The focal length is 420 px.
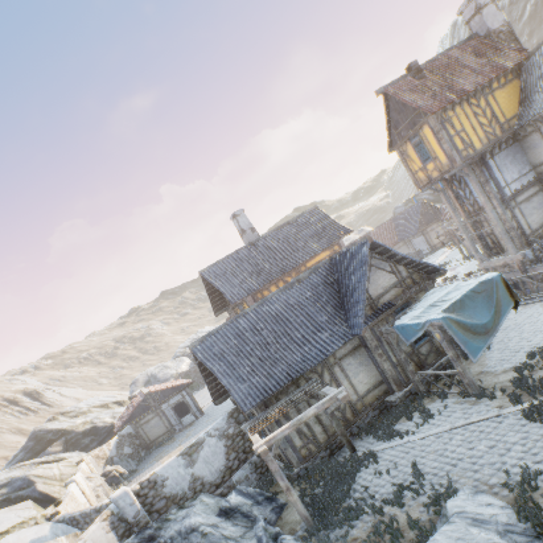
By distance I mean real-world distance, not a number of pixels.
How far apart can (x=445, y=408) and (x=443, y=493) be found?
176 inches

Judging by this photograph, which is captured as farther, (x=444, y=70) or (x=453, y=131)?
(x=444, y=70)

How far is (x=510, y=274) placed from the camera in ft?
85.2

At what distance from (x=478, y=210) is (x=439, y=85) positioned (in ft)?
24.5

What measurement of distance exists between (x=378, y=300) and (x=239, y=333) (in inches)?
231

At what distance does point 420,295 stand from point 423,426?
235 inches

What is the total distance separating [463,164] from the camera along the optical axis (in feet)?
81.6

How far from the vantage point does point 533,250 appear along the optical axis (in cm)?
2425

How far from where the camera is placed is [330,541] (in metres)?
10.7

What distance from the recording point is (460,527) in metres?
8.06

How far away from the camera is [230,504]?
1337 cm

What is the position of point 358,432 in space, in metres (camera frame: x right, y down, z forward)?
(3.39, 6.34, 15.89)

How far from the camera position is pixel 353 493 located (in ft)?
40.3

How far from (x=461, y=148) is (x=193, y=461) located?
821 inches

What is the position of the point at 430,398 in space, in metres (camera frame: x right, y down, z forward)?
(5.98, 4.87, 15.73)

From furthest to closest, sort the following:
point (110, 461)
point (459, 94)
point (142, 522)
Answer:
1. point (110, 461)
2. point (459, 94)
3. point (142, 522)

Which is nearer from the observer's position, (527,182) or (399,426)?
(399,426)

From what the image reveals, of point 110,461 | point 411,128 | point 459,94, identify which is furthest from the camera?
point 110,461

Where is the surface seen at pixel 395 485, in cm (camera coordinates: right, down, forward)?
(348, 603, 1126)

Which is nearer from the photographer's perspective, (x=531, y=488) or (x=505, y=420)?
(x=531, y=488)

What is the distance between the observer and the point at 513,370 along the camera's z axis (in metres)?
13.9

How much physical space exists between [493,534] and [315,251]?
71.7ft

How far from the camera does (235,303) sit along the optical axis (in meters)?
25.8
